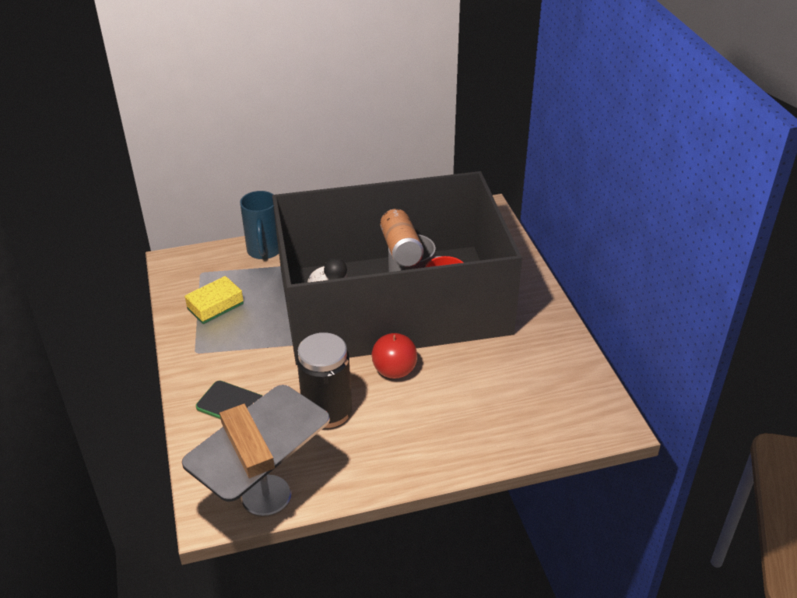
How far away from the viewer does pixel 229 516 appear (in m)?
1.335

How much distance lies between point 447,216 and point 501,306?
25.6 centimetres

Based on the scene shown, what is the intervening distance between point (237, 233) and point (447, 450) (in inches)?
40.49

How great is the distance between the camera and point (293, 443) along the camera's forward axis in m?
1.268

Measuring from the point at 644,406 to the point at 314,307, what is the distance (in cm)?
58.5

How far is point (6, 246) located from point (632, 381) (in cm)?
114.8

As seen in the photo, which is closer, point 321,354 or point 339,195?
point 321,354

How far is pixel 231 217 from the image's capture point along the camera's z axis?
2.222 metres

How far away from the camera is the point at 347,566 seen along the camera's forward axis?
232.1 cm

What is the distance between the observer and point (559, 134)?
173.3 centimetres

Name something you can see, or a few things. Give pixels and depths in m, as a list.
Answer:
- ball (335, 269): 1.587 m
- can (402, 238): 1.541 m

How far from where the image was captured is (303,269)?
5.762 feet

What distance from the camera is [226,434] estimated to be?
1.280 m

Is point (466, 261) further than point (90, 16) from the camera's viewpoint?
No

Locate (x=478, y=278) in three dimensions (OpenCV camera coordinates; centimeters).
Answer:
(13.0, -3.4, 151.9)

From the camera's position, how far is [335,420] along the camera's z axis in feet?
4.739

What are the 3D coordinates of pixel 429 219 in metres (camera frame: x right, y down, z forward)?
(0.057, -0.147, 1.743)

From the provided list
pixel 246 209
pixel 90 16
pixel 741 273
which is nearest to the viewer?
pixel 741 273
